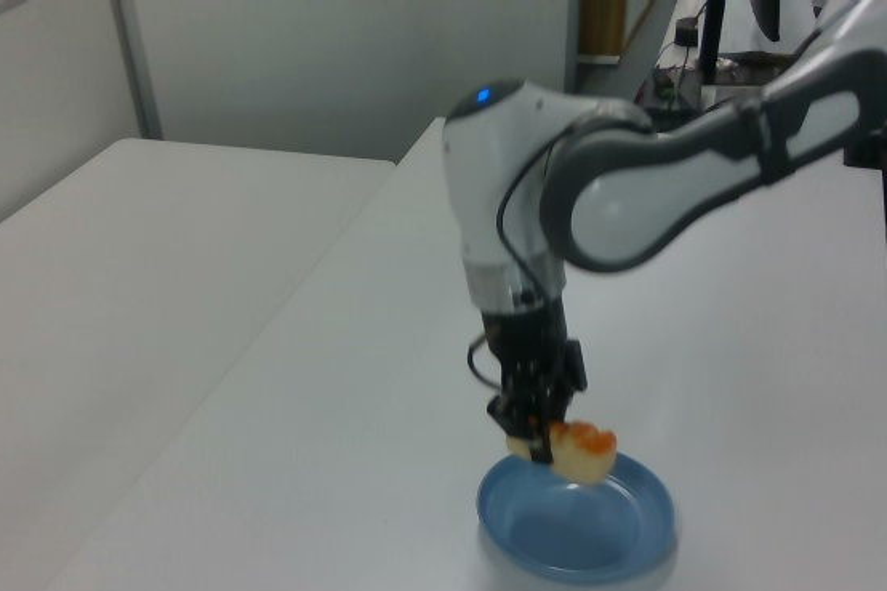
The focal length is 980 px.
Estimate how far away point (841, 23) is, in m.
0.691
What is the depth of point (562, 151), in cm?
75.4
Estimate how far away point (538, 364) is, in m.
0.910
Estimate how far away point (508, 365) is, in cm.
89.1
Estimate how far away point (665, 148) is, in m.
0.693
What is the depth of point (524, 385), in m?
0.897
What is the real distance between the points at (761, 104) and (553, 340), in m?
0.273
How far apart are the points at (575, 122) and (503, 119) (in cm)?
6.1
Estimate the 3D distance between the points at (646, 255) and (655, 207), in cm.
4.2
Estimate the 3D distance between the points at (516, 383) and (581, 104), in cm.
25.0
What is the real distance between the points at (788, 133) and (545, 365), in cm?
31.2
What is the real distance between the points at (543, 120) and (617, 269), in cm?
13.9
